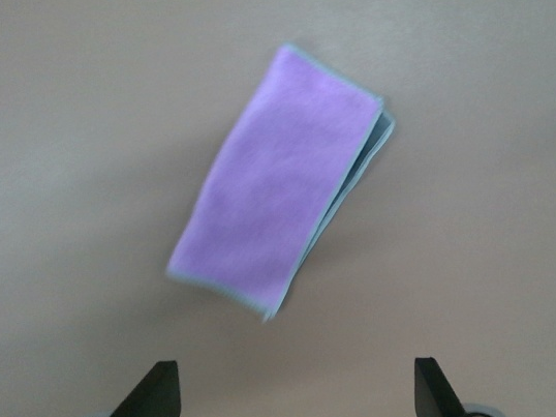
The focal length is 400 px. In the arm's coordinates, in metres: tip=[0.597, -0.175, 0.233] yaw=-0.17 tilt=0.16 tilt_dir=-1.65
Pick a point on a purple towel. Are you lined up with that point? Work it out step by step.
Purple towel: pixel (303, 142)
Spot straight below the gripper: (307, 213)
Offset right in the image ≈ -0.003 m
Offset up in the image ≈ 0.070 m
Image right, in the arm's axes = (cos(yaw), sin(yaw)) = (cos(-0.17), sin(-0.17)) = (0.986, -0.169)
Image up, in the arm's axes = (-sin(yaw), cos(yaw)) = (0.169, 0.986)
Move = offset right · image right + offset up · image up = -0.003 · (0.986, -0.169) + 0.070 · (0.169, 0.986) = (0.009, 0.070) m
Goal = tip + move = (0.597, -0.175) + (0.009, 0.070) = (0.606, -0.105) m
Distance to move = √(0.009² + 0.070²) = 0.071 m
Lined up (within 0.02 m)? 0.071 ≥ 0.02, so no
